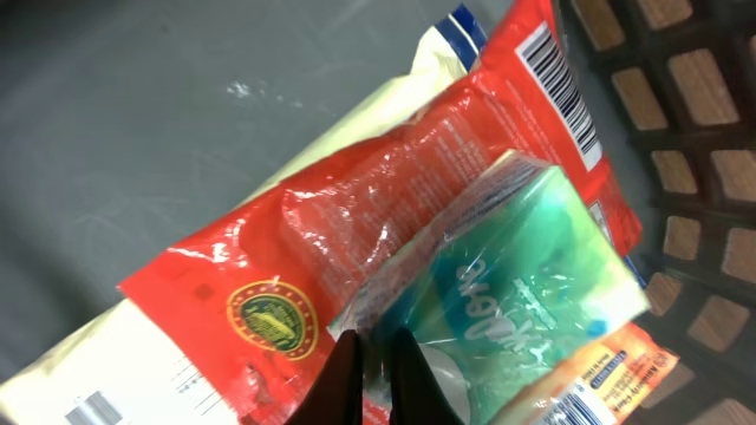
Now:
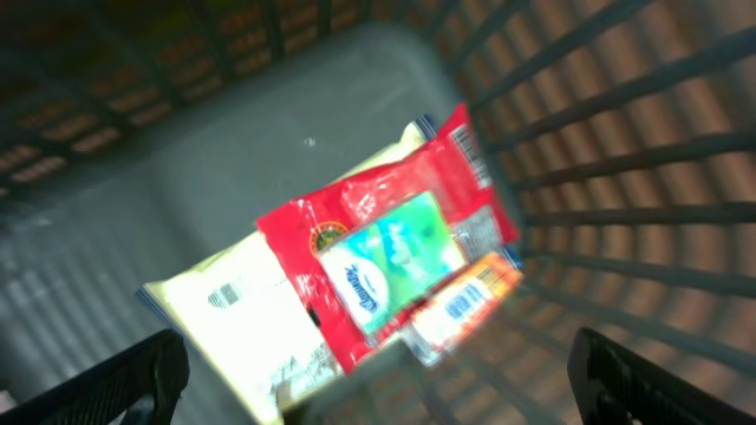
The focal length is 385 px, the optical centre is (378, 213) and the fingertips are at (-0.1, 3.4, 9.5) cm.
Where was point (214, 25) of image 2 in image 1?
out of view
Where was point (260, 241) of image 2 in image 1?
[140, 317]
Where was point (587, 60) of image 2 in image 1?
out of view
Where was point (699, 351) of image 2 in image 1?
out of view
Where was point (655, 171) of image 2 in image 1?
out of view
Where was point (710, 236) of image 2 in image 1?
out of view
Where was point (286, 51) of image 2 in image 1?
out of view
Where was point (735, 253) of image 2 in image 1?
out of view
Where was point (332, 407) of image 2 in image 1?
out of view
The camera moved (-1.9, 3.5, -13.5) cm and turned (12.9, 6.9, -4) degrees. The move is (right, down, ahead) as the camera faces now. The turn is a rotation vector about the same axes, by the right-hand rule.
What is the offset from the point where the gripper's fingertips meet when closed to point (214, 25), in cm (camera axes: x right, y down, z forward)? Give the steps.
Match in image 1: out of view, so can't triangulate
Depth ≈ 20.1 cm
Right of the camera ≈ -8.7 cm
Down from the camera ≈ -10.0 cm
Offset = (right, down, depth) - fingertips = (-8.7, -10.0, 20.1) - (-0.1, 3.4, 9.5) = (-8.6, -13.4, 10.6) cm
If I closed now, would that point be between the fingertips? no
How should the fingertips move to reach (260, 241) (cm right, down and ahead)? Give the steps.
Match in image 1: (140, 317)
Lens distortion: small
With the camera's turn undone = (140, 317) rotated by (-12.9, -6.9, 4) degrees = (31, 411)
Disparity in x = 31 - 260 = -229 px
Pixels from centre = 31 - 378 = -347 px
Depth = (focal length * move right - pixels from centre * move ahead) / disparity = (385 * (-1.9) - (-347) * (-13.5)) / (-229) = (-731.5 - 4684.5) / (-229) = -5416 / (-229) = 23.7 cm
Right of the camera = (x - centre x) * depth / focal length = (260 - 378) * 23.7 / 385 = -7.3 cm
Down from the camera = (y - centre y) * depth / focal length = (241 - 213) * 23.7 / 385 = 1.7 cm
Offset = (right, down, depth) - fingertips = (-7.3, 1.7, 23.7) - (-0.1, 3.4, 9.5) = (-7.2, -1.7, 14.2) cm
If I closed now, would that point be between the fingertips? no
